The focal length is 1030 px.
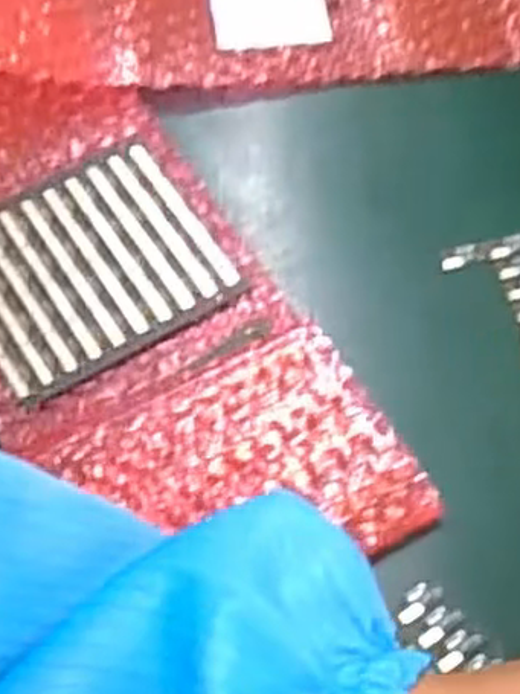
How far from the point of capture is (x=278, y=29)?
1.531ft

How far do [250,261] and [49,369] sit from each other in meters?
0.09

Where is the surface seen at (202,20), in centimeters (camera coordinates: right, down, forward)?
(-2.5, -14.1, 46.8)

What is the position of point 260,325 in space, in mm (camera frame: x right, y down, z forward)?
(0, -8, 393)

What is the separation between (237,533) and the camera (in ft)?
0.88

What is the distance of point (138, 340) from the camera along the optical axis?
0.39 meters

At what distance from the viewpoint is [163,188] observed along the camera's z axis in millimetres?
426

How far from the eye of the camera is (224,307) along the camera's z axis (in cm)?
39.9

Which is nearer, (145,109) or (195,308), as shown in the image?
(195,308)

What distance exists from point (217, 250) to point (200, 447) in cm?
8.6

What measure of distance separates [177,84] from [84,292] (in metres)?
0.11

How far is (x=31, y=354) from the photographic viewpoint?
390mm

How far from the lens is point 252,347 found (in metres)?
0.38

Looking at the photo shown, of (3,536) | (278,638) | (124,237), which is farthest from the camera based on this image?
(124,237)

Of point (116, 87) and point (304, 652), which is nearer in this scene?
point (304, 652)

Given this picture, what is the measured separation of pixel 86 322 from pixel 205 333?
0.04m

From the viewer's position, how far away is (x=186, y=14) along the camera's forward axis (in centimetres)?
46.8

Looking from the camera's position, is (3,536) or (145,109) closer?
(3,536)

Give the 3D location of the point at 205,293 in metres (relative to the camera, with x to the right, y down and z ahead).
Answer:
(-0.021, -0.020, 0.401)

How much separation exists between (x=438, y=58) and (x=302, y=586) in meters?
0.27

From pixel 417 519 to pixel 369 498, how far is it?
0.060ft

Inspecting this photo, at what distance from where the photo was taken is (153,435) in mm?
366

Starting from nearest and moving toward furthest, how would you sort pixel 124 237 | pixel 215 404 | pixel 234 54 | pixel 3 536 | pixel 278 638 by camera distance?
1. pixel 278 638
2. pixel 3 536
3. pixel 215 404
4. pixel 124 237
5. pixel 234 54
